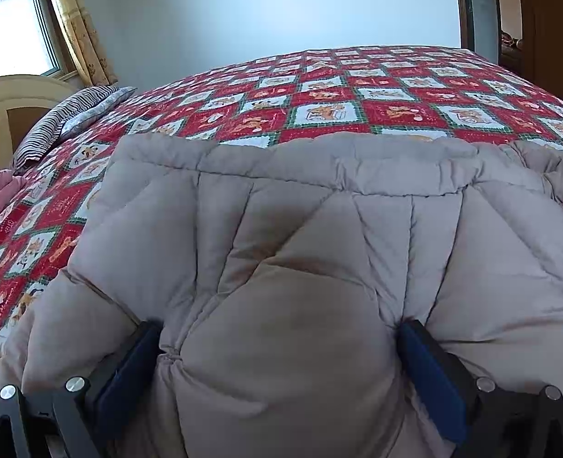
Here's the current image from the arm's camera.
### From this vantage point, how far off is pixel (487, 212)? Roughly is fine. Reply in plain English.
It's 0.09 m away.

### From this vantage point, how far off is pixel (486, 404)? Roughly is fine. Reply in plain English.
It's 0.05 m away.

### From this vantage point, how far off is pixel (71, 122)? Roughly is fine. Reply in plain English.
It's 0.82 m away.

